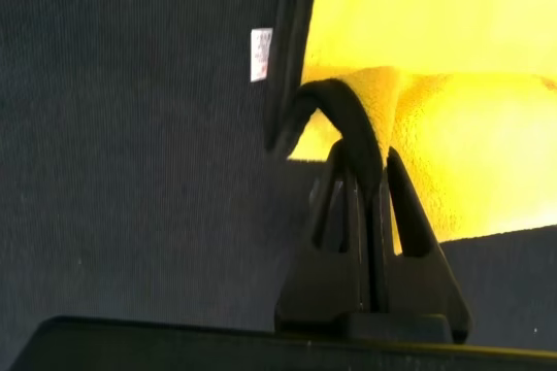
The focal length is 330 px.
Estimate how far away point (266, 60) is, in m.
0.178
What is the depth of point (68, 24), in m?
0.153
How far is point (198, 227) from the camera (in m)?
0.200
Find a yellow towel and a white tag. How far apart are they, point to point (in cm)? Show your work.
Yellow towel: pixel (505, 87), depth ≈ 20.5 cm
White tag: pixel (262, 34), depth ≈ 17.3 cm
Gap across the image ≈ 14.6 cm
Depth gap = 20.5 − 17.3 = 3.2 cm
Straight-line distance = √(gap across the image² + depth gap²) = √(14.6² + 3.2²) = 14.9 cm
